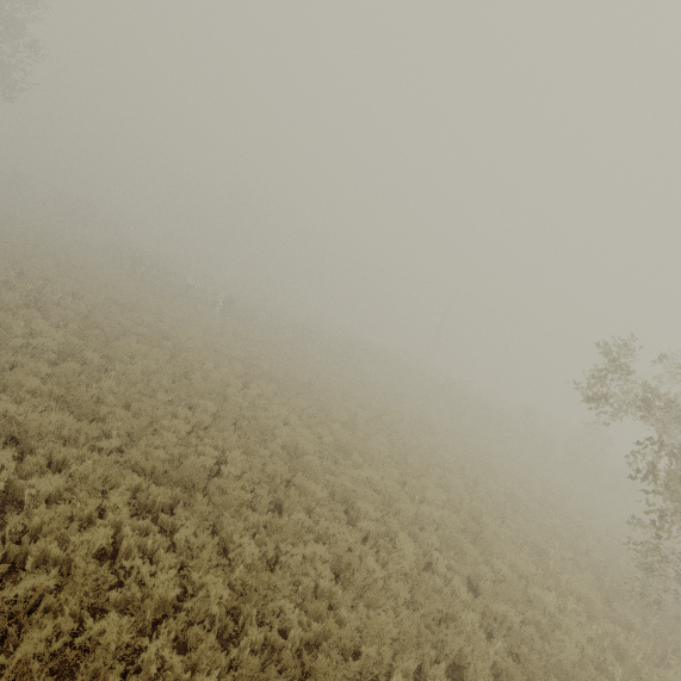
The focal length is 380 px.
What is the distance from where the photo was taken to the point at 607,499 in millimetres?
21384

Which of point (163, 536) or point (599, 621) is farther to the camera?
point (599, 621)

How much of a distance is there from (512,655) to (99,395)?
35.8 ft

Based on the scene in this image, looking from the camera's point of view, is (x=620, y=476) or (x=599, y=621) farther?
(x=620, y=476)

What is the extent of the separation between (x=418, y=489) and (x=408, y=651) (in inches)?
249

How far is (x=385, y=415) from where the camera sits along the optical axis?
1875cm

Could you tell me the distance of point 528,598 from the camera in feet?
30.4

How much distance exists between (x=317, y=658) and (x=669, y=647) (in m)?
9.41

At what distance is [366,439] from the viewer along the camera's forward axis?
1500 cm

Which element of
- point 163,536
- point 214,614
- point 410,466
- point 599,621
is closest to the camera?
point 214,614

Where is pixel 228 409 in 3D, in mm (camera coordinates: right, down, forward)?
(-3462, 2163, 11918)

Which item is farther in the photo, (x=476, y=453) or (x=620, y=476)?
(x=620, y=476)

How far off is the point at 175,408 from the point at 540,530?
12861 mm

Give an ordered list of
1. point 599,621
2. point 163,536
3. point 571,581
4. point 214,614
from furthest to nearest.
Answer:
point 571,581 > point 599,621 > point 163,536 > point 214,614

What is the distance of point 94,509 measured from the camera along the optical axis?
20.7ft

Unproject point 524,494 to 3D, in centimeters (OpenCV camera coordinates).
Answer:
(750, 629, 1536)

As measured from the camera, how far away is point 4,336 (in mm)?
10172

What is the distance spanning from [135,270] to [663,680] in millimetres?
32612

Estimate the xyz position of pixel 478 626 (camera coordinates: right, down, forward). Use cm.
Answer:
(280, 579, 762)

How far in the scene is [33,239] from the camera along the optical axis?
26.6m

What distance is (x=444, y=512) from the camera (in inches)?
444

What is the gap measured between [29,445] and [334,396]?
1244 cm

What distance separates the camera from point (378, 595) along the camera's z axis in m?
6.68
